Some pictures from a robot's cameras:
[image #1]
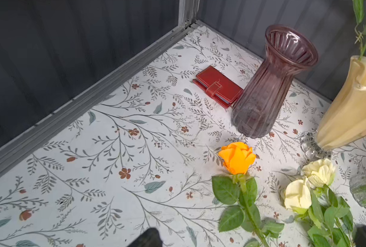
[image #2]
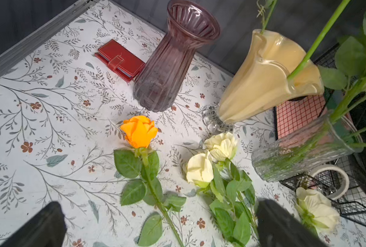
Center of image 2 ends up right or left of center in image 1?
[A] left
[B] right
[B] right
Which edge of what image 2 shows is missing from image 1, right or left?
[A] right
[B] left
[A] right
